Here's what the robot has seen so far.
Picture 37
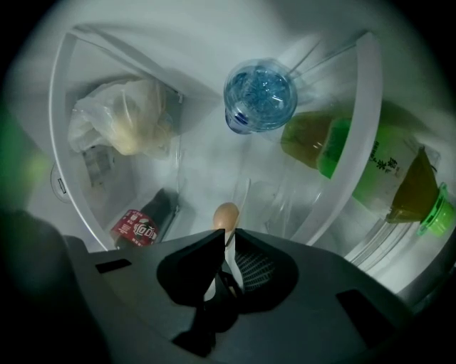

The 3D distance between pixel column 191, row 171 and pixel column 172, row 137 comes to 0.121 m.
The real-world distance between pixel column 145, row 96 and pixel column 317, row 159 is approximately 0.271 m.
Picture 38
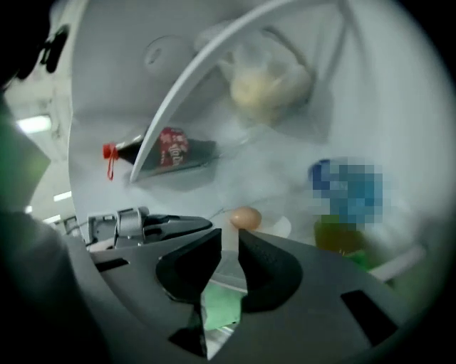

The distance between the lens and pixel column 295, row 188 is 0.294 m.
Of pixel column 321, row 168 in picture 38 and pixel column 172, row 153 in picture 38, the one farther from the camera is pixel column 172, row 153 in picture 38.
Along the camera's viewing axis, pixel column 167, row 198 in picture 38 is 0.271 m out.
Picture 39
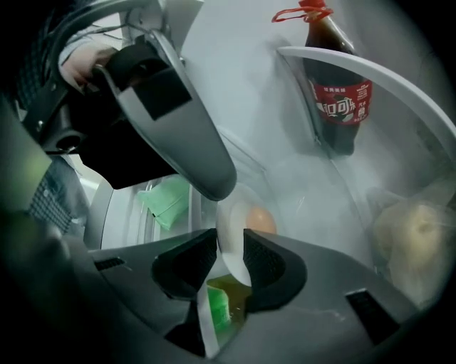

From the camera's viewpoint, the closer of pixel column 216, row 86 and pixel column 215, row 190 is pixel column 215, row 190.
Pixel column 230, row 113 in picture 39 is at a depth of 0.195 m.
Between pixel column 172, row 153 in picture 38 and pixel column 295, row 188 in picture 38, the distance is 0.344 m.
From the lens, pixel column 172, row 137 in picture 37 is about 0.283 m away.
